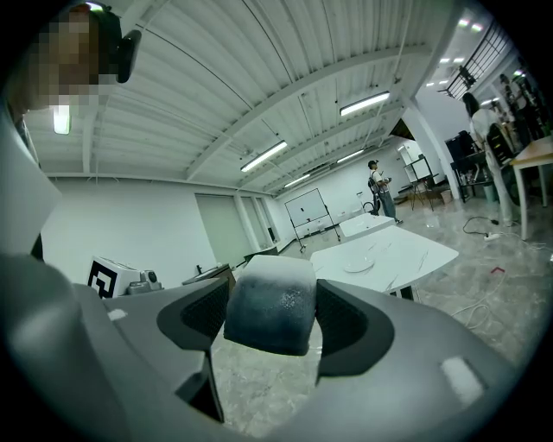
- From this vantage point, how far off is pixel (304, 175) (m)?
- about 4.82 metres
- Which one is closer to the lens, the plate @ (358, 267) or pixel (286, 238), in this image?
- the plate @ (358, 267)
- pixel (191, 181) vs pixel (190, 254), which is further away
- pixel (191, 181)
